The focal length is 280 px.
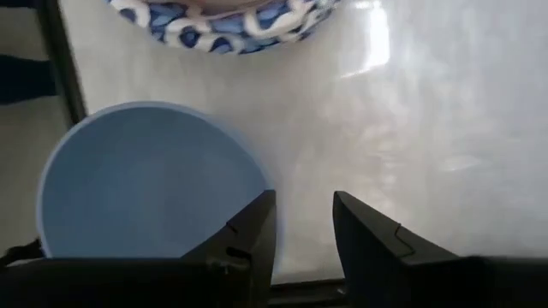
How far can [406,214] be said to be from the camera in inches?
8.93

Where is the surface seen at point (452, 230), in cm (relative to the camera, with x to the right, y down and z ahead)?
(14.7, 6.3, 22.7)

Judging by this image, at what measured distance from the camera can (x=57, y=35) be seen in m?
0.224

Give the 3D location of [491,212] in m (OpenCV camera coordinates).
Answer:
(0.177, 0.047, 0.223)

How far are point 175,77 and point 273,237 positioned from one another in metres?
0.180

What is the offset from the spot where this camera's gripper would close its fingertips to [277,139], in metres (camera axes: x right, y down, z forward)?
(-0.009, -0.031, 0.114)

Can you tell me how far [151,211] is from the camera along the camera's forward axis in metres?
0.223

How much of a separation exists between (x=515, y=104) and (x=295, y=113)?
169 millimetres

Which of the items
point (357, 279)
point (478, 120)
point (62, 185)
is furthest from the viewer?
point (478, 120)

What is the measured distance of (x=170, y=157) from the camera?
21.4 cm

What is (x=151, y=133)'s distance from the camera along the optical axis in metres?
0.190

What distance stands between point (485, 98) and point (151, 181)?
0.880 feet

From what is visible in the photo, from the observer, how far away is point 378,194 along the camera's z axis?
22.6cm

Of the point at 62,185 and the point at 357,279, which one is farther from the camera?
the point at 62,185

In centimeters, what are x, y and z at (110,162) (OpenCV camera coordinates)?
(-11.4, 0.5, 18.9)

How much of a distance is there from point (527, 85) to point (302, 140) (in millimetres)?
175

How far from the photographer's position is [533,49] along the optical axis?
0.203 m

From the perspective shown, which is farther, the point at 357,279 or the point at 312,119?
the point at 312,119

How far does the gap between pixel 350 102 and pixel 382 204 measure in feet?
0.290

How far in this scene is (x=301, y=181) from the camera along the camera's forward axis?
22.8cm

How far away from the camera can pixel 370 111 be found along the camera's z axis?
0.710 feet

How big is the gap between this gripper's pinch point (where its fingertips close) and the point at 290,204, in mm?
124

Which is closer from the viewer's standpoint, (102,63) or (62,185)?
(62,185)

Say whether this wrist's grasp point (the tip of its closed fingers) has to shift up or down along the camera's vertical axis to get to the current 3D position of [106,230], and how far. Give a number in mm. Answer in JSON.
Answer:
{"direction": "down", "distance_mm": 36}

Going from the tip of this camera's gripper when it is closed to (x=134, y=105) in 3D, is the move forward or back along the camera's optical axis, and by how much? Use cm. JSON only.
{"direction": "forward", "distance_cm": 4.9}

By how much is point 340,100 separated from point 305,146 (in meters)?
0.046

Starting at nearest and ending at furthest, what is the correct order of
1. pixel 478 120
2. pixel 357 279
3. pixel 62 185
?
pixel 357 279 → pixel 62 185 → pixel 478 120
